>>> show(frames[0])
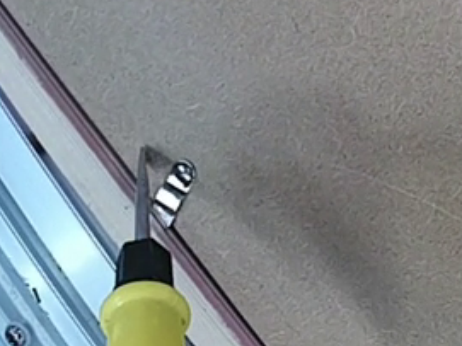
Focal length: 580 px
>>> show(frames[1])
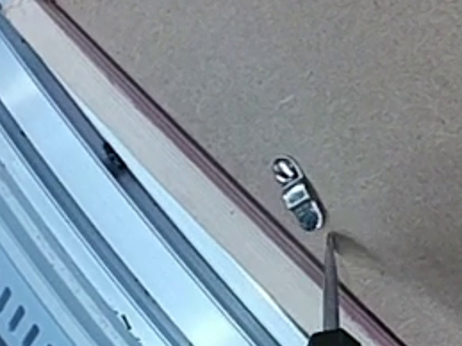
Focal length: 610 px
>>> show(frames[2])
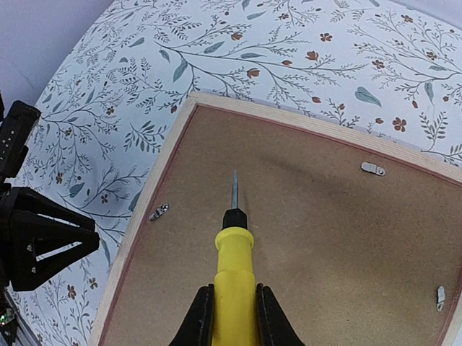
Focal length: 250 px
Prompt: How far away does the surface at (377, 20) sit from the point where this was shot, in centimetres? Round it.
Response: around 25 centimetres

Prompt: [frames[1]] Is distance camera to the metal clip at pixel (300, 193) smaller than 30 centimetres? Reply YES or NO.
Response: YES

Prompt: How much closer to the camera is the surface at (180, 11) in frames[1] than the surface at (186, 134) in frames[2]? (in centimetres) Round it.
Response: 6 centimetres

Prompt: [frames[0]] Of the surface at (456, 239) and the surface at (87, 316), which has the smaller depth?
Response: the surface at (456, 239)

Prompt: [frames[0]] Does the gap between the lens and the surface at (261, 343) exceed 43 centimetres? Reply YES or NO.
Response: NO

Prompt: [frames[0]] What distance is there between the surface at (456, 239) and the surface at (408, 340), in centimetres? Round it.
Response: around 3 centimetres

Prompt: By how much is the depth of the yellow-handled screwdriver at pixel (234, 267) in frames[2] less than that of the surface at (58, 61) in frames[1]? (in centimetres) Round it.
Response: 12 centimetres

